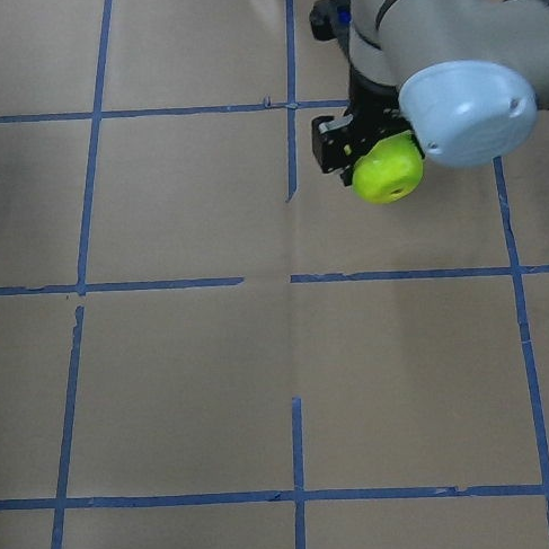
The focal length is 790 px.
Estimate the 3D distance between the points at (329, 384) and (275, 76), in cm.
41.2
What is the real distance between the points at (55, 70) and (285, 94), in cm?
30.6
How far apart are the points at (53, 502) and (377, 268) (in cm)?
42.3
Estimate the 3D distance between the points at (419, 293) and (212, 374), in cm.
24.4
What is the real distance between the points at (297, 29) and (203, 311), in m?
0.413
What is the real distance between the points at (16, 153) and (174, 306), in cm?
30.1
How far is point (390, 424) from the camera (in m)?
0.811
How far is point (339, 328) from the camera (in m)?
0.860
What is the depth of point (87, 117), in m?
0.993
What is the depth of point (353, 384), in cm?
82.8
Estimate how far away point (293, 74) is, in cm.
100.0
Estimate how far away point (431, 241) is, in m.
0.896
